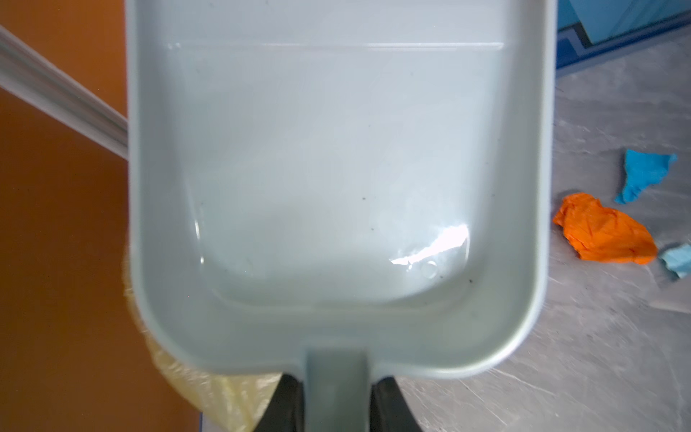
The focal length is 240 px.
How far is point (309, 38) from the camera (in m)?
0.082
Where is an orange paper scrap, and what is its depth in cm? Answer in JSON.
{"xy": [605, 236], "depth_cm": 36.2}
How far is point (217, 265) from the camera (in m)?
0.094
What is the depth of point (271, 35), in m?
0.082
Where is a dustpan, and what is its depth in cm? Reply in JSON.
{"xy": [342, 131], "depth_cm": 8.6}
